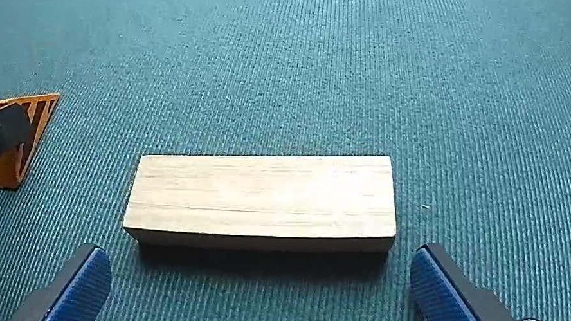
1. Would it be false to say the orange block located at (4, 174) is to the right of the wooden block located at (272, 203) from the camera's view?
yes
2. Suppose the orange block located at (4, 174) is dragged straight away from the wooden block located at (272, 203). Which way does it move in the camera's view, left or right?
left
